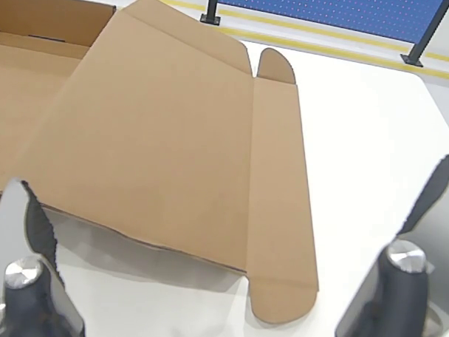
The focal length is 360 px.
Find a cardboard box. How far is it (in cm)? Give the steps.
Location: (180, 151)
Endpoints: (69, 79), (310, 207)
Size in pixels = √((310 - 69)² + (207 - 79)²) = 273 px
Physical size ≈ 27.2 cm
Depth = focal length · physical size / size in pixels = 360 · 27.2 / 273 = 35.9 cm
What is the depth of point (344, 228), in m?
0.36
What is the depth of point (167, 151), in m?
0.33
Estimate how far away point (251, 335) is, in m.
0.27
